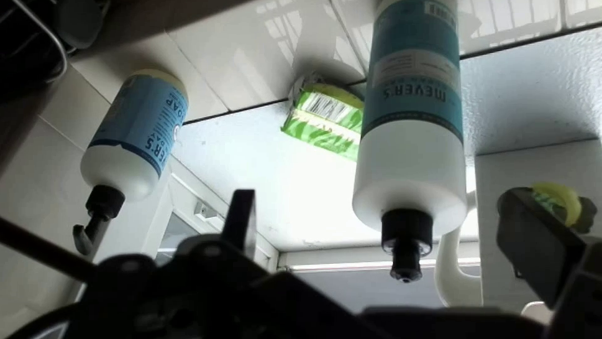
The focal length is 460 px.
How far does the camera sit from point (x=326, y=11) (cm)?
35.7 cm.

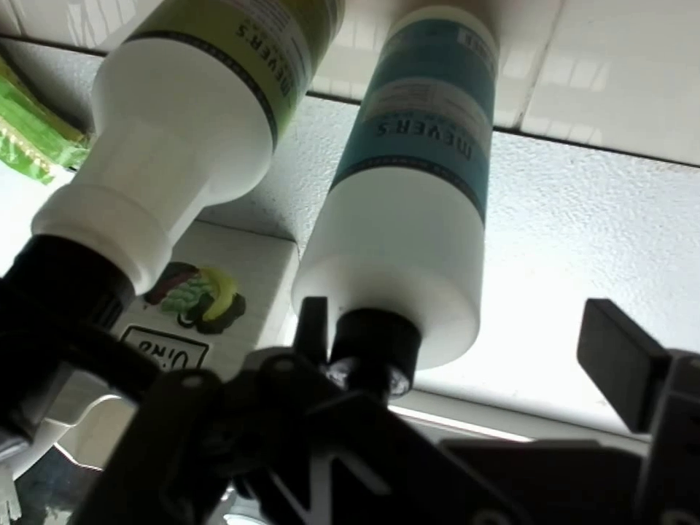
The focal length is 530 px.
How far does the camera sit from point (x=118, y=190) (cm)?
17.4 cm.

